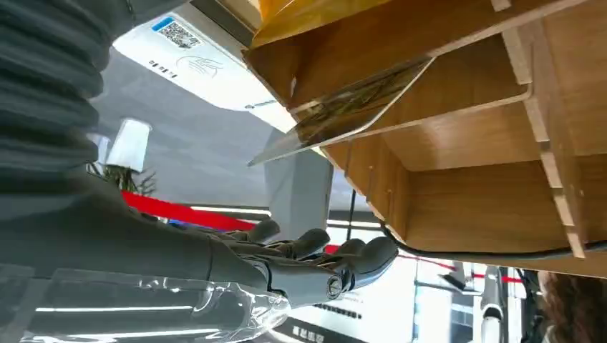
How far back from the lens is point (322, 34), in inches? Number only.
6.2

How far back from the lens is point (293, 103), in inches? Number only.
6.1

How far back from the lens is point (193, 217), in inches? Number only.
39.7

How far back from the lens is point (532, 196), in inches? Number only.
6.8

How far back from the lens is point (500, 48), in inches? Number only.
4.3

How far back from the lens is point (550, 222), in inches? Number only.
6.4

